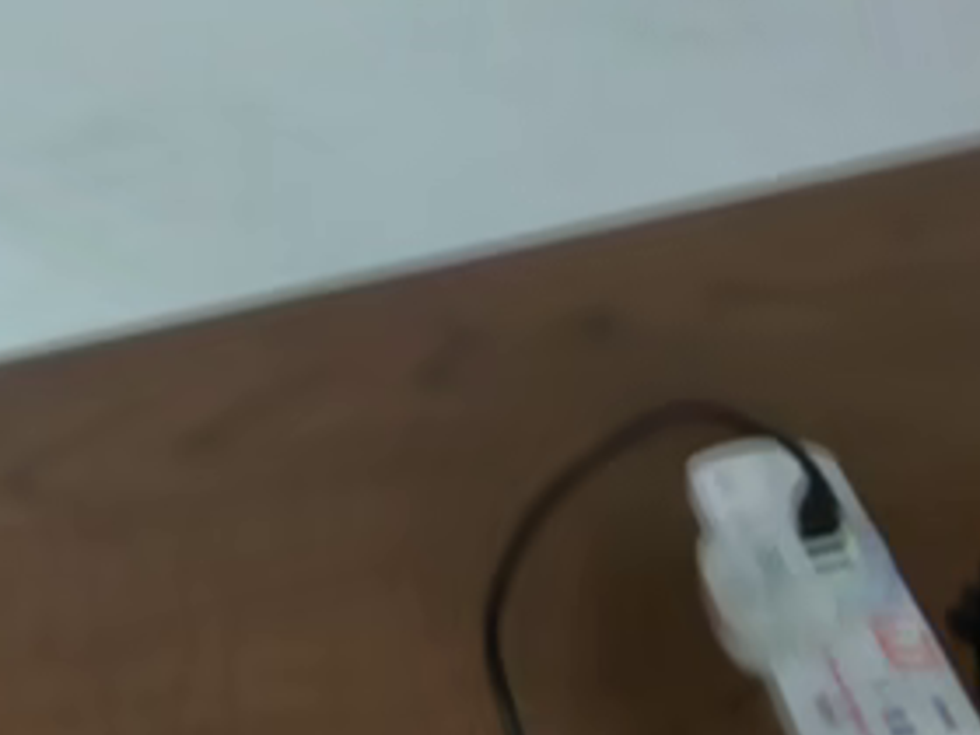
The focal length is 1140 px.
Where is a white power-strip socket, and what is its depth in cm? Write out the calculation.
Pixel: (817, 617)
Edge pixels: (777, 714), (931, 632)
Apparent size = sqrt((931 - 777)**2 + (714 - 632)**2) = 174 px
Physical size ~ 7.0 cm
Distance from the camera = focal length * physical size / apparent size = 1140 * 7.0 / 174 = 45.9 cm
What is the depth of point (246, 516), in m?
0.584
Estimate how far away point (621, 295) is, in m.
0.654
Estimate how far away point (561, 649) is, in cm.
49.0
